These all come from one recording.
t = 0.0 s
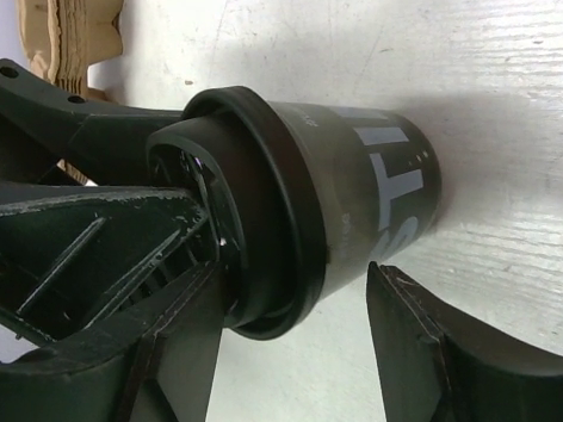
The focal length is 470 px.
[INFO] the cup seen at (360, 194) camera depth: 15.7 cm
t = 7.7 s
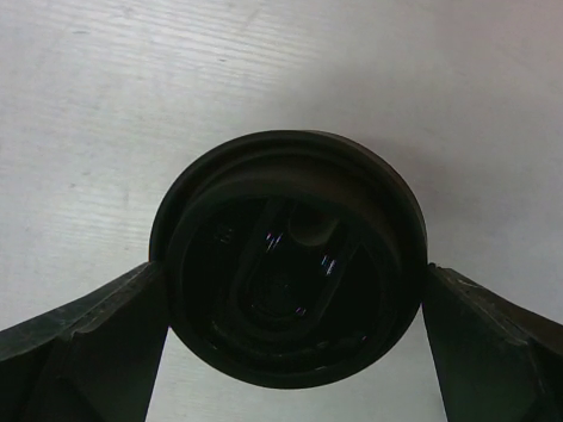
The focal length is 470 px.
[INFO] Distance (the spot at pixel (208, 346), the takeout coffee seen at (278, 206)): 5.2 cm
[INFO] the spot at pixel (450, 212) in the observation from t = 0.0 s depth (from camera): 20.2 cm
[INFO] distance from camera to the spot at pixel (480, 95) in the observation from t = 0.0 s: 18.1 cm
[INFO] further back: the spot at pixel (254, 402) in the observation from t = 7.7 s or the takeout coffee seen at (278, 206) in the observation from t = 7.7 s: the spot at pixel (254, 402) in the observation from t = 7.7 s
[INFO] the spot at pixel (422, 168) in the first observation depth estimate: 18.8 cm
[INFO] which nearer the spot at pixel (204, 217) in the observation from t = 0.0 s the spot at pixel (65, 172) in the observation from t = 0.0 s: the spot at pixel (204, 217) in the observation from t = 0.0 s
